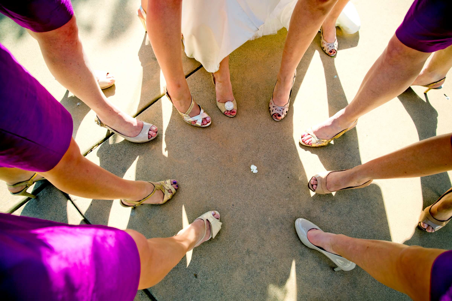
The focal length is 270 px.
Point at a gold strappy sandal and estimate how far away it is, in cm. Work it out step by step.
Position in the image: (323, 183)
Endpoints: (308, 183), (371, 182)
Size in the image = √((371 - 308)² + (183 - 182)²) = 63 px
Real size ≈ 21.5 cm
Depth = focal length · real size / size in the image = 270 · 21.5 / 63 = 92.1 cm
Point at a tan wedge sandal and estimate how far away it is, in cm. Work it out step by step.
Position in the image: (134, 139)
Endpoints: (94, 121), (156, 137)
Size in the image = √((156 - 94)² + (137 - 121)²) = 64 px
Real size ≈ 22.5 cm
Depth = focal length · real size / size in the image = 270 · 22.5 / 64 = 94.9 cm
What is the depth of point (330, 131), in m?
0.962
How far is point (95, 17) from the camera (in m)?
1.175
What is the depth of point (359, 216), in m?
0.932
